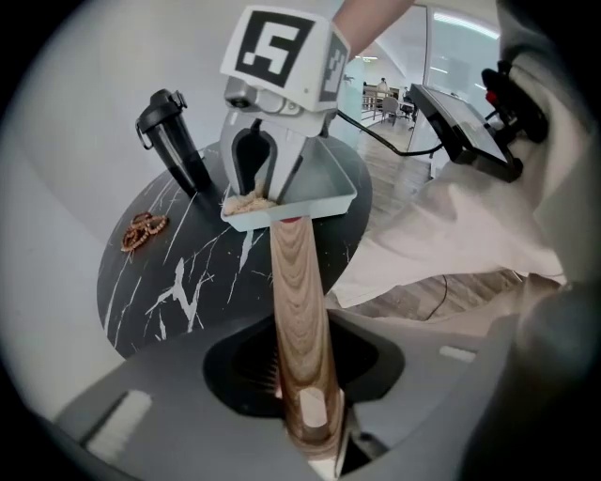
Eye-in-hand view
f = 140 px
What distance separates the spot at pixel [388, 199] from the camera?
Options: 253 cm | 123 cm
123 cm
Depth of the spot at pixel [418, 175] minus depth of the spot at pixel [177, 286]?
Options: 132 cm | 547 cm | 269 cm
132 cm
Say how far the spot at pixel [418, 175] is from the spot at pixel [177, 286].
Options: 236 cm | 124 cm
236 cm
